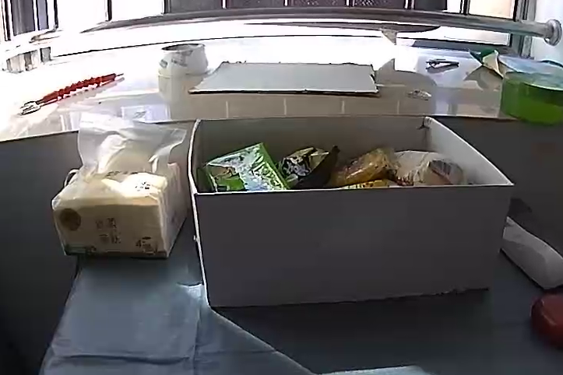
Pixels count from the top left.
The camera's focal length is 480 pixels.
Could you tell me the width of the white rectangular cardboard box seen at (307, 246)? (Unit: mm) Number only.
=> 281
